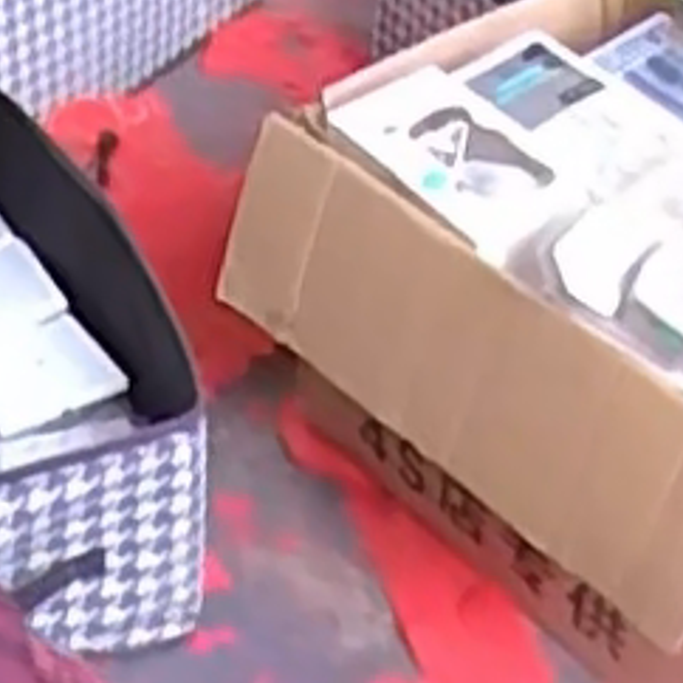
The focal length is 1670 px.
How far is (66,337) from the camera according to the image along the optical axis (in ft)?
3.71

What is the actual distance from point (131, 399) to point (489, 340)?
0.29 meters

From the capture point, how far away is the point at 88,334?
1123 millimetres

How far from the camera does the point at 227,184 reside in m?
1.42

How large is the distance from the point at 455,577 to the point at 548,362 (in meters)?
0.28

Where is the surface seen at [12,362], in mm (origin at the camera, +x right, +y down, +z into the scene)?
(-222, 14, 1141)

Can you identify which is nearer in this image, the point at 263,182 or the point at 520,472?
the point at 520,472

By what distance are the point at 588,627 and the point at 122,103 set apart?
0.74 m

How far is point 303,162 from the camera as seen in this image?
0.97 m

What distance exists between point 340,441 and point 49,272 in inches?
9.14

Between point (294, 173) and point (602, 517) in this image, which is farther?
point (294, 173)

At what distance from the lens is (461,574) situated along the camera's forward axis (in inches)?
42.93

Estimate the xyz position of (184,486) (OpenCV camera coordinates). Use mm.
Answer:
(-89, 83, 959)

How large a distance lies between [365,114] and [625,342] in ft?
0.74

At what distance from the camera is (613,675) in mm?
1017

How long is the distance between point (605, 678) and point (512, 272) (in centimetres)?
28.7

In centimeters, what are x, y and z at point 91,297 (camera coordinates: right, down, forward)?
(-16.6, -2.9, 112.1)

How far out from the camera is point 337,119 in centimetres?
98.6

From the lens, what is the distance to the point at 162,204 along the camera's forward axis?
4.775ft

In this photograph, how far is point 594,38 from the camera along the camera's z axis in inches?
42.64
